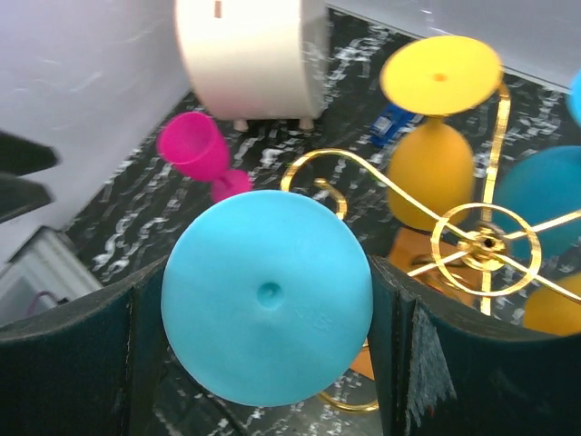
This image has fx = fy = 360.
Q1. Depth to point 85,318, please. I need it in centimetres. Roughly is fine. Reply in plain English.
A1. Along the camera's viewing axis, point 85,318 is 8 cm out.

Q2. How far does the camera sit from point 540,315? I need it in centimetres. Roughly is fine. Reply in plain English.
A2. Point 540,315 appears at a camera distance of 29 cm.

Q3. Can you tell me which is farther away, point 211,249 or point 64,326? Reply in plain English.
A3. Between point 211,249 and point 64,326, the greater distance from the camera belongs to point 211,249.

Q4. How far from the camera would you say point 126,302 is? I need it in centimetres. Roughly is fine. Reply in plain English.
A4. The depth at point 126,302 is 9 cm.

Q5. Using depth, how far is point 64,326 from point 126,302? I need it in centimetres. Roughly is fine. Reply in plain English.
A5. The 3D distance between point 64,326 and point 126,302 comes to 2 cm.

